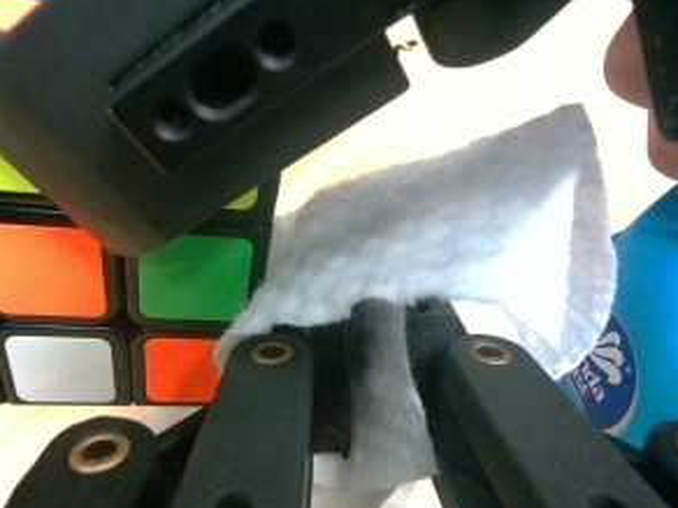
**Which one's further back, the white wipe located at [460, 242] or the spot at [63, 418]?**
the spot at [63, 418]

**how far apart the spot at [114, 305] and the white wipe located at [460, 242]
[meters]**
0.066 metres

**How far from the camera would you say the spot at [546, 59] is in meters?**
0.299 metres

